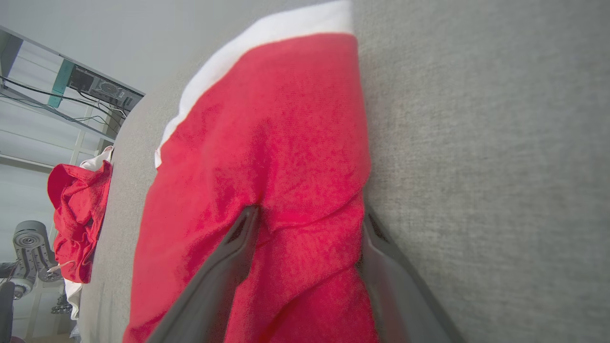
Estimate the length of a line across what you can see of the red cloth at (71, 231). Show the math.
Physical size ≈ 17.5 cm
Opposite edges: (64, 276), (81, 168)
Size in pixels = √((81 − 64)² + (276 − 168)²) = 109 px
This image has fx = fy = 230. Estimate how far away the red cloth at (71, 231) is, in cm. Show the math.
Depth = focal length × physical size ÷ size in pixels = 230 × 17.5 ÷ 109 = 36.9 cm
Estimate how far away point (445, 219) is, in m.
0.07
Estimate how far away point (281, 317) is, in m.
0.10
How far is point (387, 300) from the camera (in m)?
0.07
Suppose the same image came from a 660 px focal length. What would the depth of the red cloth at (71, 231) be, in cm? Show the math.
Depth = focal length × physical size ÷ size in pixels = 660 × 17.5 ÷ 109 = 106.0 cm
